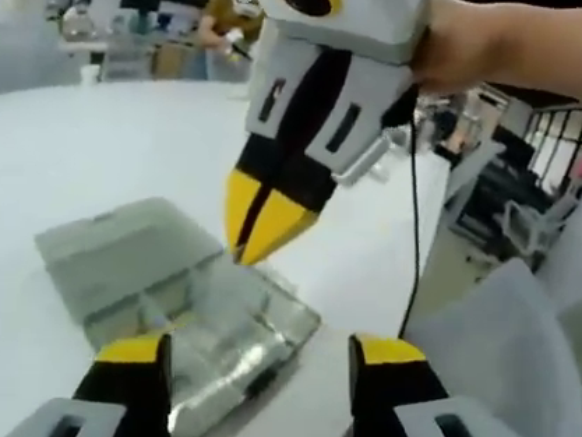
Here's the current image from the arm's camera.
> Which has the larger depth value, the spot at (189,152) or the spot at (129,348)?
the spot at (189,152)
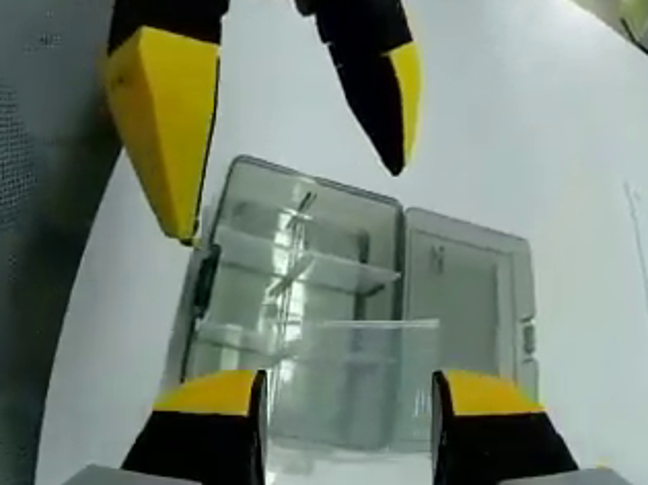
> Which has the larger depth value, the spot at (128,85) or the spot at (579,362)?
the spot at (579,362)
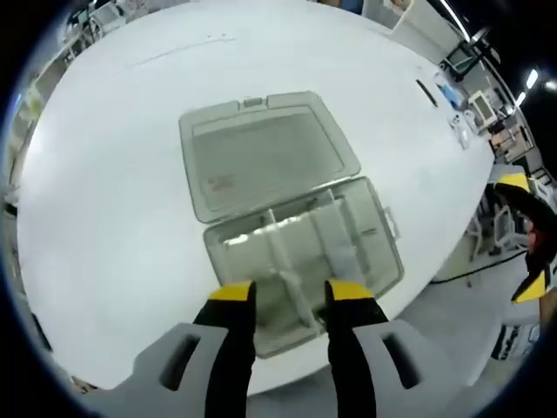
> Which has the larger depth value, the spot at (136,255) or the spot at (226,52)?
the spot at (226,52)
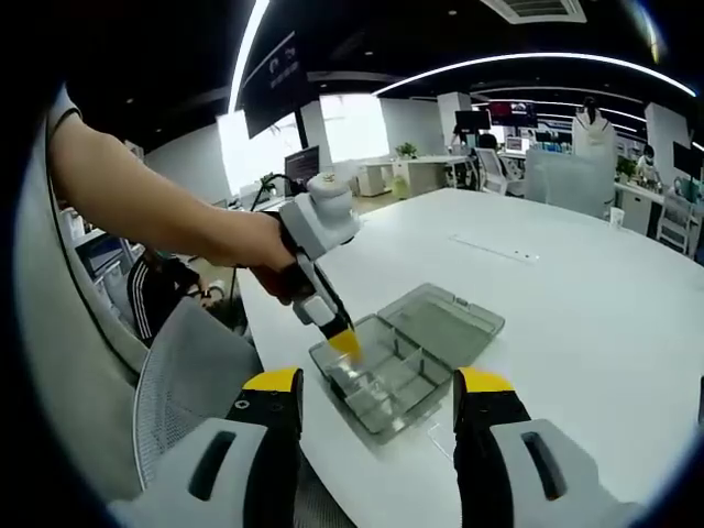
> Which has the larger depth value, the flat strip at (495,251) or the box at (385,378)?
the flat strip
